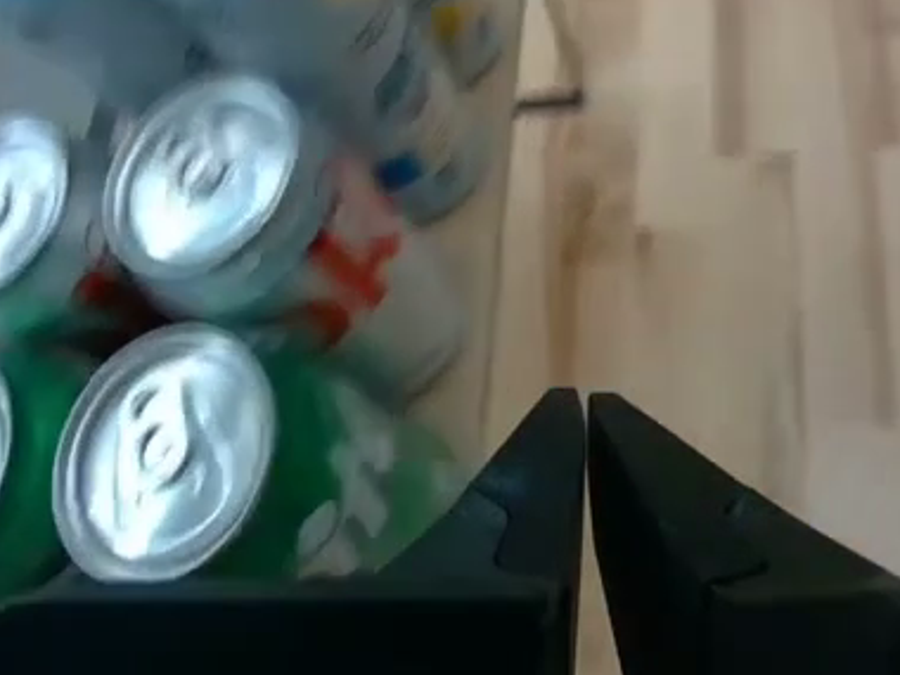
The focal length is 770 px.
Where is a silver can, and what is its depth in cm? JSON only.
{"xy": [261, 238], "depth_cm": 18.1}
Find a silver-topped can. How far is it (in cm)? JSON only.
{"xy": [10, 266], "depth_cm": 19.6}
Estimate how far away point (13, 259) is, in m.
0.197
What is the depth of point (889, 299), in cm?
39.4
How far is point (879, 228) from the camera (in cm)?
40.8
